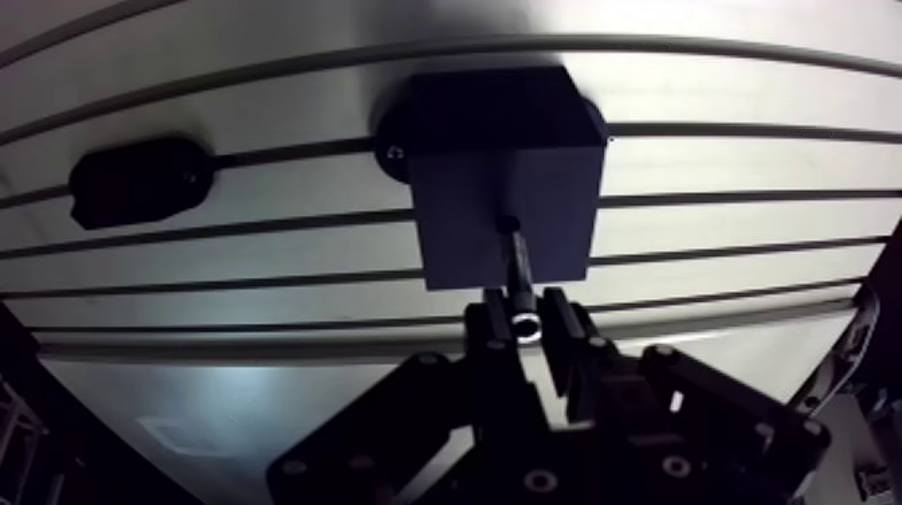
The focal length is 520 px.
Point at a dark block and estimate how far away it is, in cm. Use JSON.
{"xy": [505, 133], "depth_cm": 19.1}
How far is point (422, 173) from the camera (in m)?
0.190
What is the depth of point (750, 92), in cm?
23.0
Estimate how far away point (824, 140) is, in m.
0.248
